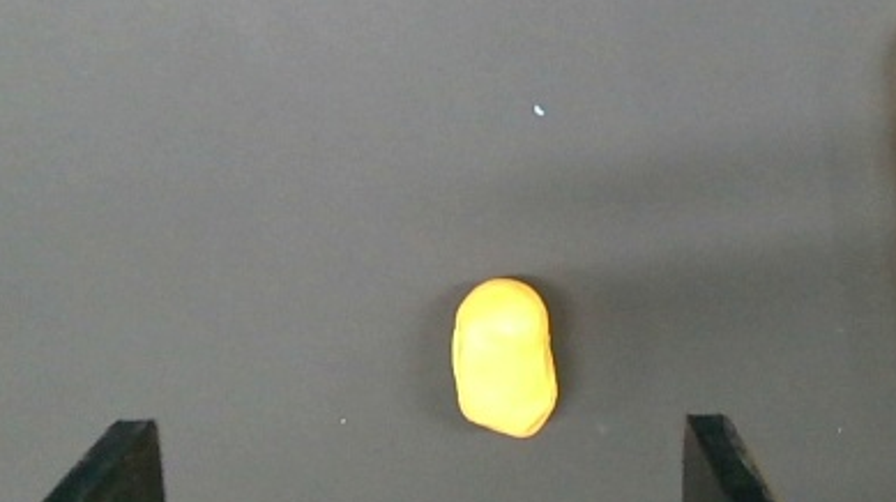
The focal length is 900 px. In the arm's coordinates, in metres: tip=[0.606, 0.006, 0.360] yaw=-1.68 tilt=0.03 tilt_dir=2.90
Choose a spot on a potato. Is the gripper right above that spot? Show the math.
Potato: pixel (500, 358)
Spot straight below the gripper: (467, 172)
Gap right in the image: about 0.017 m
Gap up in the image: about -0.096 m
Image right, in the arm's axes = (cos(yaw), sin(yaw)) = (cos(-1.68), sin(-1.68)) = (-0.109, -0.994)
Image up, in the arm's axes = (-sin(yaw), cos(yaw)) = (0.994, -0.109)
Move = gap right * image right + gap up * image up = 0.017 * (-0.109, -0.994) + (-0.096) * (0.994, -0.109) = (-0.097, -0.006) m
New position = tip + move = (0.606, 0.006) + (-0.097, -0.006) = (0.509, 0.000) m
Length of the move = sqrt((-0.097)^2 + (-0.006)^2) = 0.097 m
Lined up (within 0.02 m)? 0.097 >= 0.02, so no
